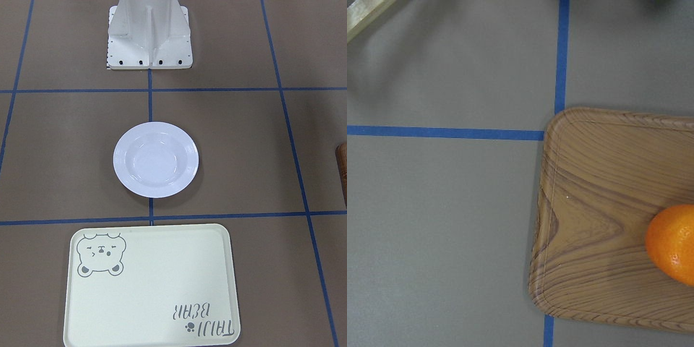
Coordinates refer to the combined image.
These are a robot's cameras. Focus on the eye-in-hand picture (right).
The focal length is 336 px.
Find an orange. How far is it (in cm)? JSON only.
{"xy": [687, 245], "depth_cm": 28.3}
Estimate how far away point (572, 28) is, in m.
0.331
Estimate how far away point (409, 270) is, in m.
0.365
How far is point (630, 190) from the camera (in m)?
0.332
